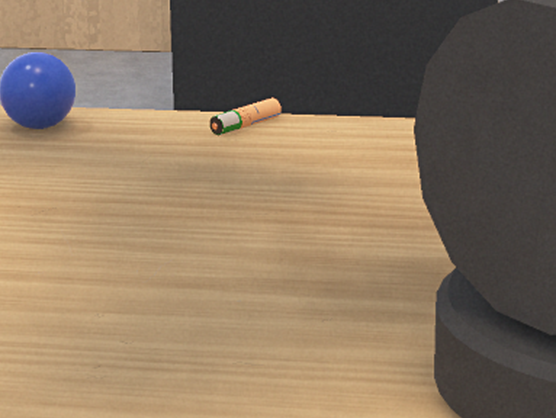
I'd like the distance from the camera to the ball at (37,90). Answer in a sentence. As far as I can tell, the ball at (37,90) is 83.2 cm from the camera.
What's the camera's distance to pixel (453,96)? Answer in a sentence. Seen from the camera, pixel (453,96) lies at a depth of 51.7 cm.
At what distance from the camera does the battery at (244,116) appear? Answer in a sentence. The distance between the camera and the battery at (244,116) comes out to 84.7 cm.
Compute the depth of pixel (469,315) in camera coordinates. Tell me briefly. Pixel (469,315) lies at roughly 53.5 cm from the camera.
